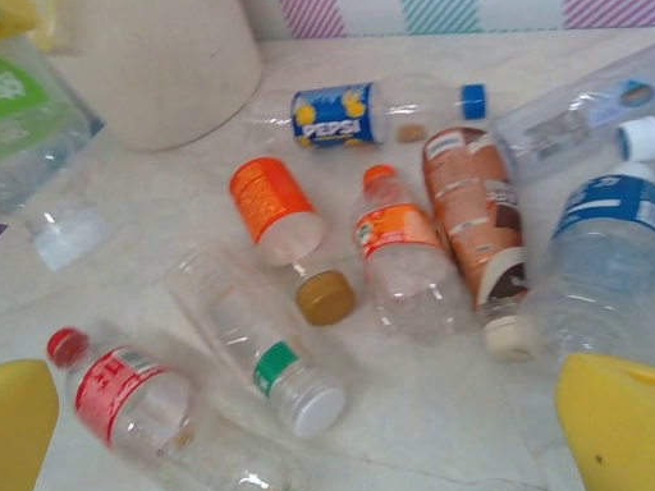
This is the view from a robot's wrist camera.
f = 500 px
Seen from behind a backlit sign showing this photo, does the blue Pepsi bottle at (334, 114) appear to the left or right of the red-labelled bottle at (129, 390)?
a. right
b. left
b
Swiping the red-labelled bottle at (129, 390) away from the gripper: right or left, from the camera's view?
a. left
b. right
a
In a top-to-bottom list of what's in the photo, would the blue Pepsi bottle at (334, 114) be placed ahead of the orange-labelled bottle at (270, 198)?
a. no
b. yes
b
